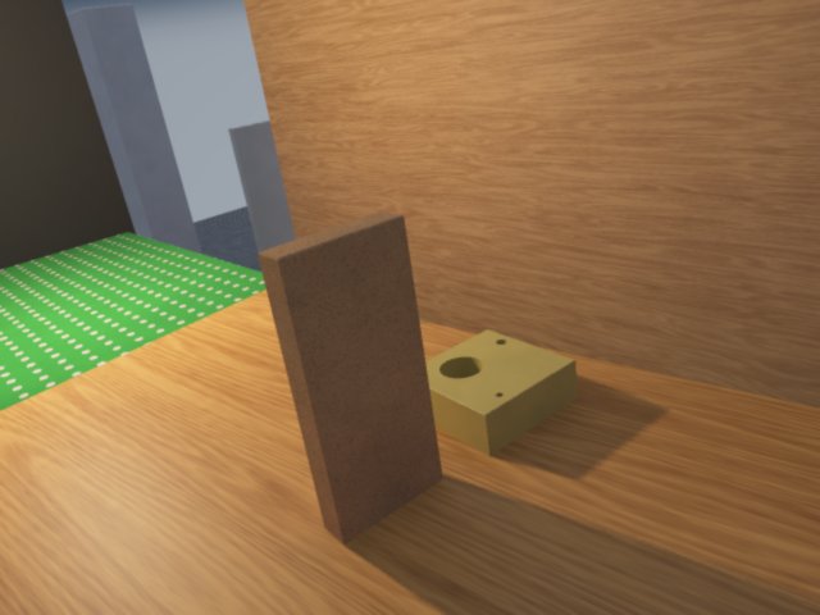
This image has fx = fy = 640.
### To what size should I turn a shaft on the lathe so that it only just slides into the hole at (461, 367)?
Approximately 3.0 cm

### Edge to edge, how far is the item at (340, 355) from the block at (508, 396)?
Approximately 3.3 cm

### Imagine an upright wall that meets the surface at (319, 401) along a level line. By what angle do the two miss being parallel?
Approximately 0°

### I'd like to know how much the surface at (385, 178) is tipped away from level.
Approximately 90°

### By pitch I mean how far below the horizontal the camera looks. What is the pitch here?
Approximately 23°

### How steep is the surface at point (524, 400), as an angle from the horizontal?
Approximately 89°

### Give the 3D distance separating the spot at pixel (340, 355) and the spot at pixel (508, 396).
Approximately 12.8 cm

